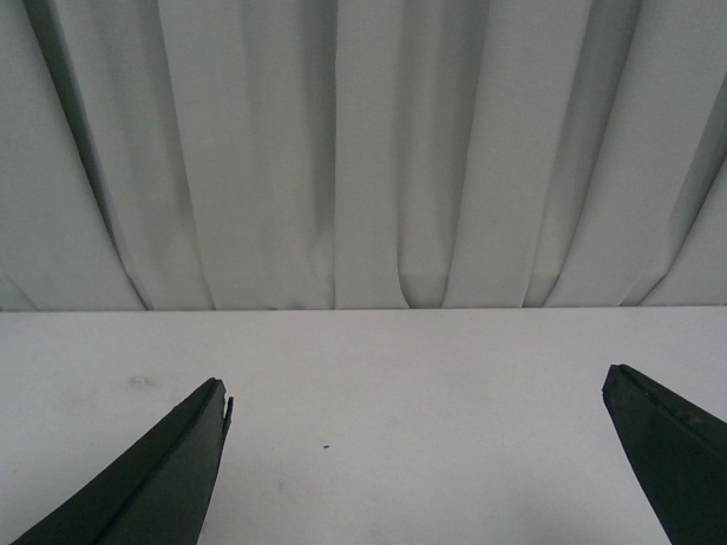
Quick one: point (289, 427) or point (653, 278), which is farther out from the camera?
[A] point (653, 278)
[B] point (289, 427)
[A]
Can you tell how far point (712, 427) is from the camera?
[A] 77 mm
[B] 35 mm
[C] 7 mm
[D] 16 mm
[A]
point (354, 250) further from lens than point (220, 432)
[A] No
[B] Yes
[B]
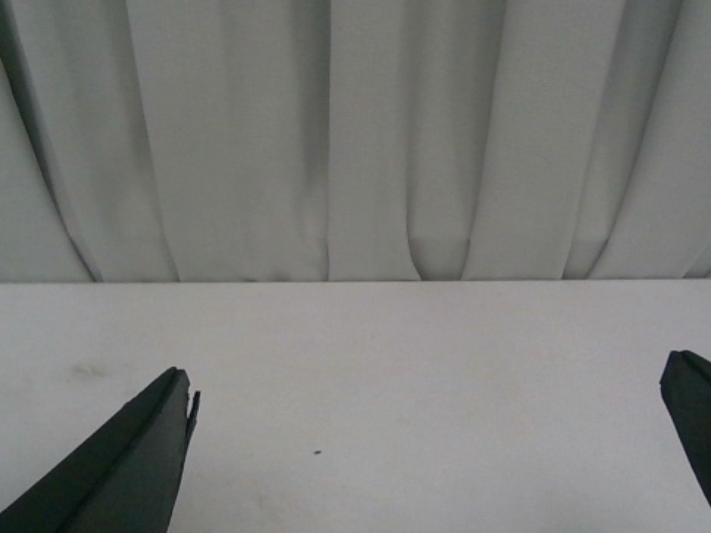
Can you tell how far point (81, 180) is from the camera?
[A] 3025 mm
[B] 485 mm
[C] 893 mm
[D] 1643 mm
[B]
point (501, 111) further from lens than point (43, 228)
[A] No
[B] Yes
[A]
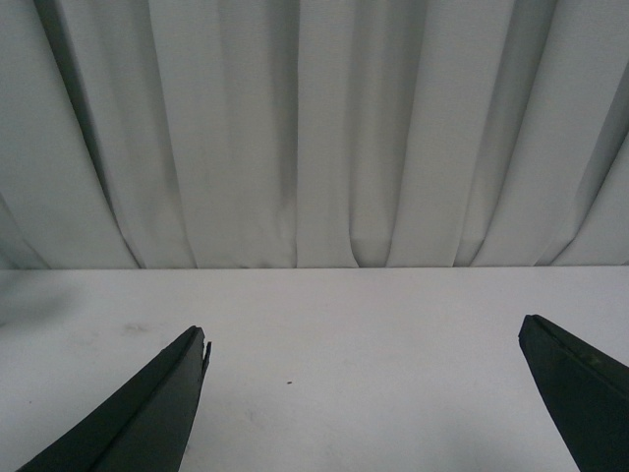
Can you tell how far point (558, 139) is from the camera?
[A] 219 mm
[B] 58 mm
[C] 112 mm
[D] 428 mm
[D]
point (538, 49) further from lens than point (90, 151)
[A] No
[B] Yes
[A]
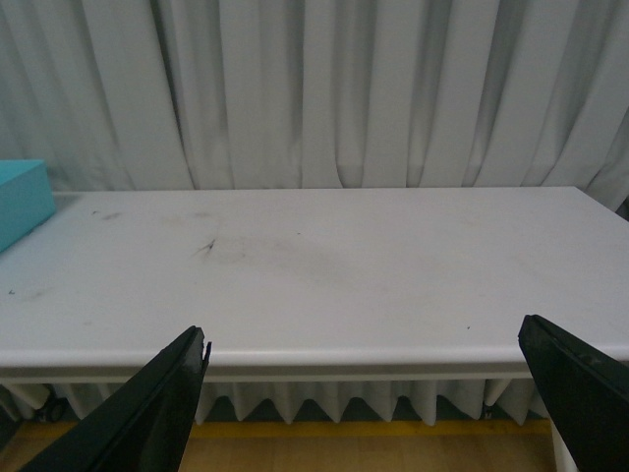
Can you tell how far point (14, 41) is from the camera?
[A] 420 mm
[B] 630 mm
[B]
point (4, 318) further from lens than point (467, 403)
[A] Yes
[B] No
[B]
